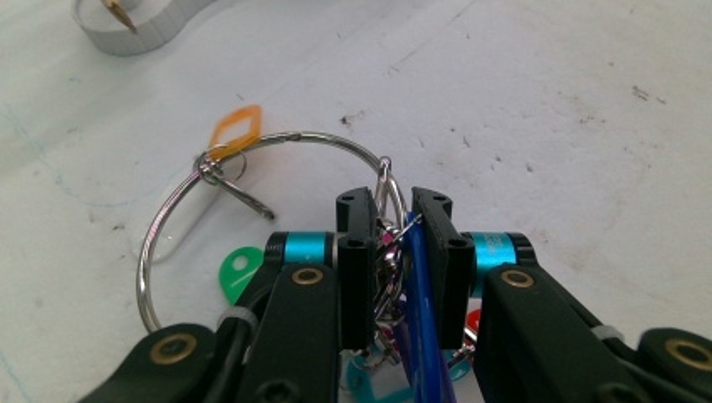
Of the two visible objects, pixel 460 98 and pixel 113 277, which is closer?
pixel 113 277

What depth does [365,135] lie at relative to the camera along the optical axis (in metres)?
0.18

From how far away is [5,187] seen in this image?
17.6 centimetres

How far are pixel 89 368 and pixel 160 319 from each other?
0.101 feet

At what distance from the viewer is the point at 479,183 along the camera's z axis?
16.4cm

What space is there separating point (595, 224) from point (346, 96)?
5.05 inches

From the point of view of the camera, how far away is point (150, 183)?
172mm

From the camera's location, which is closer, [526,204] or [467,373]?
[467,373]

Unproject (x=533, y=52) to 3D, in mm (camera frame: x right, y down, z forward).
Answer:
(94, -79, 193)

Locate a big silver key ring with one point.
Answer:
(254, 177)

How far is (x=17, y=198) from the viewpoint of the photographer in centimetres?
17.3

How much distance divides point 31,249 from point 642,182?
274mm

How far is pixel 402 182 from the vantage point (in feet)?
0.55

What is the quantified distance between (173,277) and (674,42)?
0.27 meters

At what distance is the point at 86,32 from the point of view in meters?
0.20

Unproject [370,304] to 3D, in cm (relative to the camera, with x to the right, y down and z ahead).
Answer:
(0.3, 2.3, 8.1)

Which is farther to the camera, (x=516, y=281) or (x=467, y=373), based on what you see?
(x=467, y=373)

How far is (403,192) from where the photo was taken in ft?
0.54
